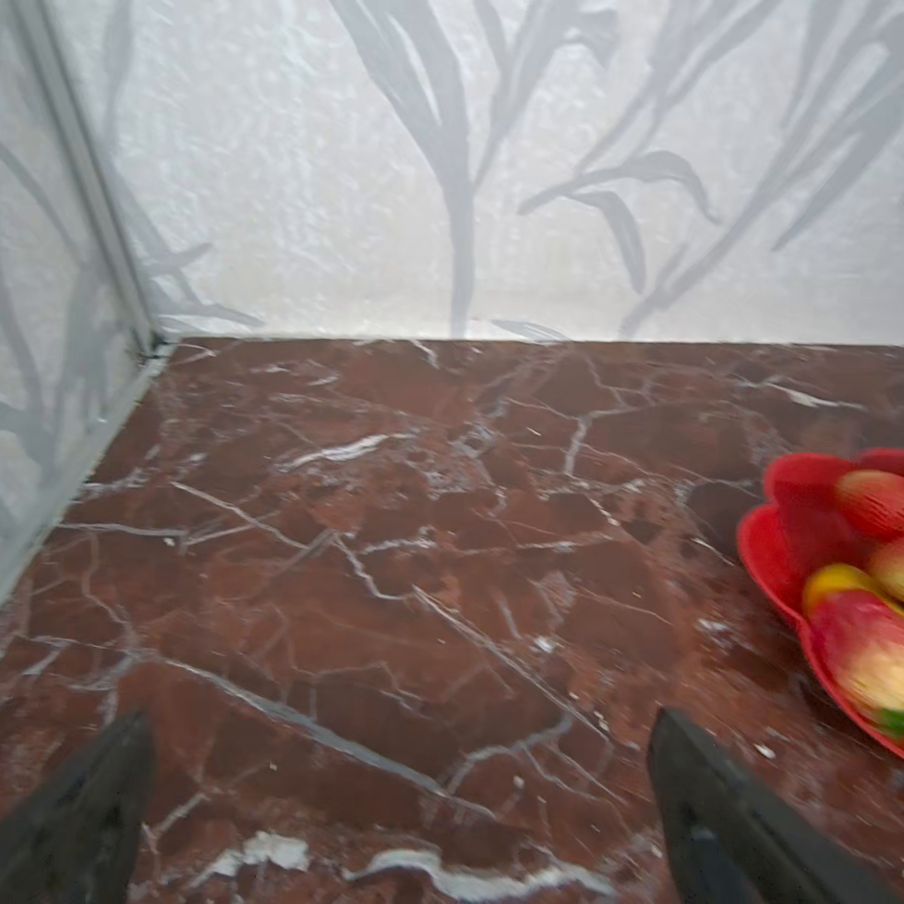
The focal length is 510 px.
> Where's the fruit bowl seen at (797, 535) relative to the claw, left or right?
right
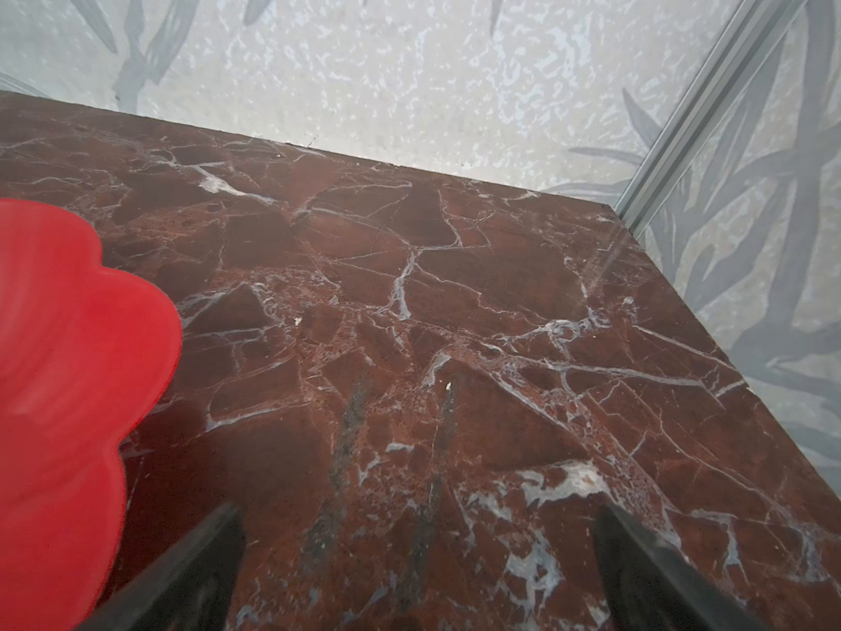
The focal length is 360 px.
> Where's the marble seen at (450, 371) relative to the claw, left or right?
right
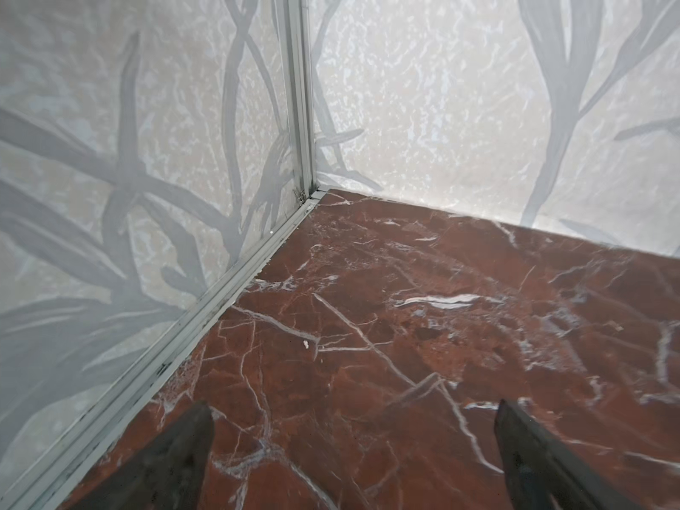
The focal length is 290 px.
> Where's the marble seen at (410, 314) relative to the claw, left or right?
right
